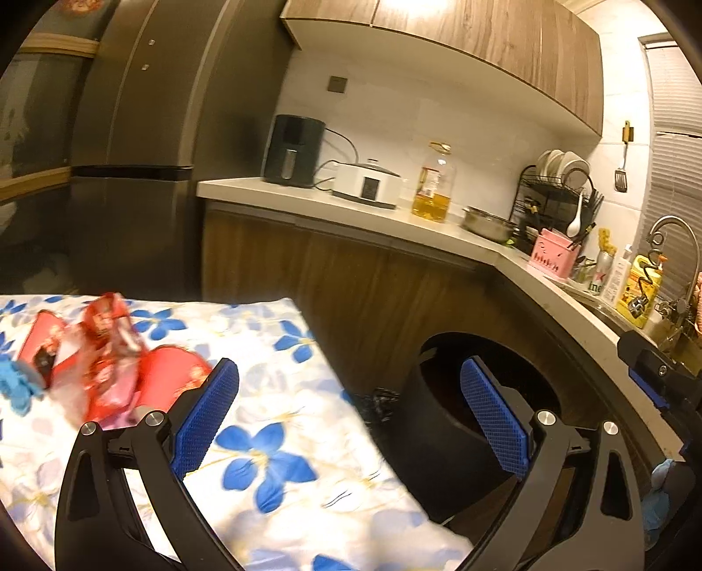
depth to the point at (x=445, y=368): 0.40 meters
the point at (x=423, y=129) observed depth: 1.12 meters
the point at (x=406, y=215) z-depth: 0.97 meters
nearer of the point at (x=368, y=432) and the point at (x=526, y=158): the point at (x=368, y=432)
